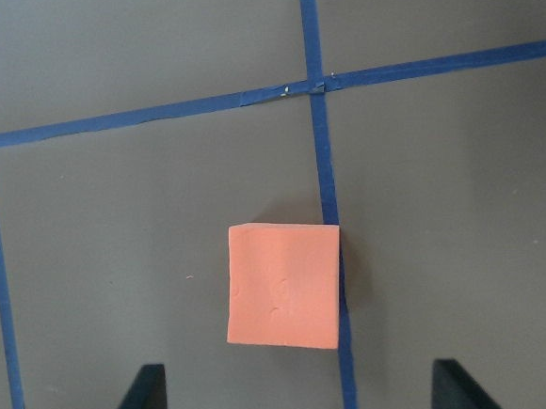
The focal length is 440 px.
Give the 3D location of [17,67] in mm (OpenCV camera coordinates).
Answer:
(-180, -97, 305)

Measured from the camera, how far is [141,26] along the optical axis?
11.56 inches

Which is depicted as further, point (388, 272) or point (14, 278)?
point (14, 278)

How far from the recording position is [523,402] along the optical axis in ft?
0.88

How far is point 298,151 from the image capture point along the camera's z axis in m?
0.28

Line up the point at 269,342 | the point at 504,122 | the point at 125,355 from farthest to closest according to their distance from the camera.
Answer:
the point at 125,355 > the point at 504,122 > the point at 269,342

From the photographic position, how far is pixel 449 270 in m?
0.27

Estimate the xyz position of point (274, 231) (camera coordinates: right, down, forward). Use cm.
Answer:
(0.1, 1.4, 22.4)

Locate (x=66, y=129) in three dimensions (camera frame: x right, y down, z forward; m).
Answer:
(-0.143, -0.052, 0.301)

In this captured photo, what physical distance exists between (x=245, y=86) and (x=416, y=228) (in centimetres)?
14.2

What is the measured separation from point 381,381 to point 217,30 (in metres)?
0.25

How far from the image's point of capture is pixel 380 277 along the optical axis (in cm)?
27.7

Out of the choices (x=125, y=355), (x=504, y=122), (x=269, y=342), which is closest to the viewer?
(x=269, y=342)

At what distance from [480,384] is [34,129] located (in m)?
0.34

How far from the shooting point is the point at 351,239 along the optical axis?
0.916ft

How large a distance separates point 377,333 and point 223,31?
0.22 meters

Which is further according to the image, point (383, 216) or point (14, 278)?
point (14, 278)

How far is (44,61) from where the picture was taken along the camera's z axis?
30.3 centimetres

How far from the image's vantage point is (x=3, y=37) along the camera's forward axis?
0.31m

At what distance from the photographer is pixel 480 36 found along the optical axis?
10.54 inches

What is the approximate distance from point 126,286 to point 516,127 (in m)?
0.27

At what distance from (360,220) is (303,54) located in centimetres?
11.2
